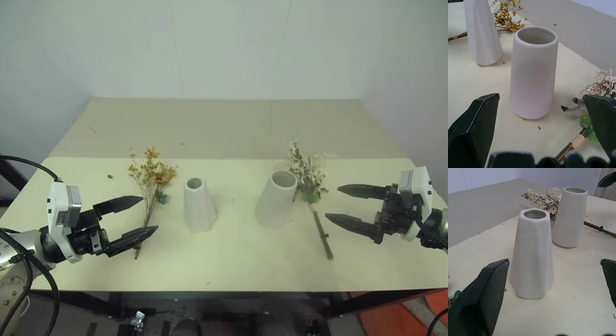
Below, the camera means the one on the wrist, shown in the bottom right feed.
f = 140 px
[request] would the cone vase at pixel [533, 254] be more than 1 inch across
Write 1 for yes and 0 for no.
[reply] 1
